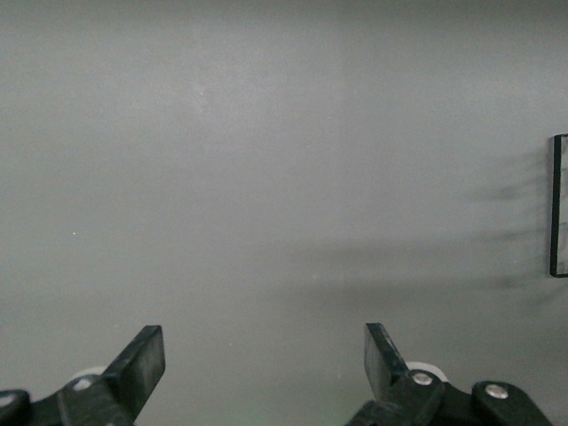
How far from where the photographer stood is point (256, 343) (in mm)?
578

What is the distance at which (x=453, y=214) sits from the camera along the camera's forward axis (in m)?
0.539

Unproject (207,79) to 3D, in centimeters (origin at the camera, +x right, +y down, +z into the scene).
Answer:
(-11.8, -20.4, 50.9)

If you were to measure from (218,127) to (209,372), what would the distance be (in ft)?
1.342

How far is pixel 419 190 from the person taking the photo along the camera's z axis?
0.534 metres

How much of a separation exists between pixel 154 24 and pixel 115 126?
0.526 ft

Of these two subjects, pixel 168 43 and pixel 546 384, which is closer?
pixel 168 43

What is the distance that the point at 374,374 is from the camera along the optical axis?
13.4 centimetres

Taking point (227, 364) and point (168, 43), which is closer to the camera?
point (168, 43)

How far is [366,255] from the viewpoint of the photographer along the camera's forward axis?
551 millimetres

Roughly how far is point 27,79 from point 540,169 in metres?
0.793

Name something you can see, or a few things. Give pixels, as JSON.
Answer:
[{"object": "rack", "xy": [557, 204]}]

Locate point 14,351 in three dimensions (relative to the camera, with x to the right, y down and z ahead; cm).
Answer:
(-46.5, 23.1, 58.4)

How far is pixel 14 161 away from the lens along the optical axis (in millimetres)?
532

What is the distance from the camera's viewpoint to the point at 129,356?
122 millimetres

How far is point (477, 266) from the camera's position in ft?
1.814

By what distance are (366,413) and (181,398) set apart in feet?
2.012

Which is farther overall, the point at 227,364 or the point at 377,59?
the point at 227,364
